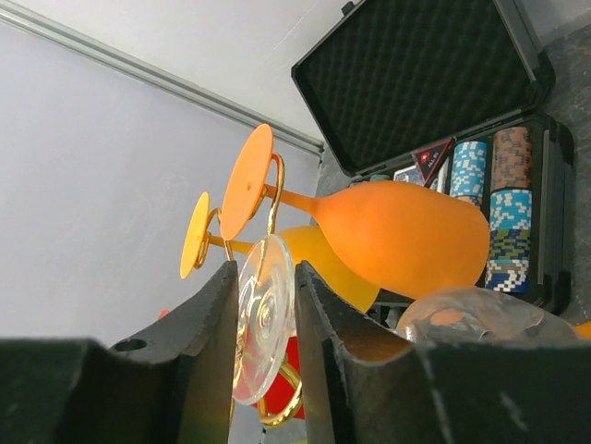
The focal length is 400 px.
Seen from the camera, the spot at pixel (231, 101) lies at a depth of 86.9 centimeters.
Looking at the spot at pixel (243, 168) and the spot at pixel (377, 172), the camera sits closer to the spot at pixel (243, 168).
The actual distance between the spot at pixel (546, 265) and the spot at pixel (294, 122) is close to 63.7 centimeters.
The spot at pixel (546, 265) is at a depth of 37.7 centimeters.
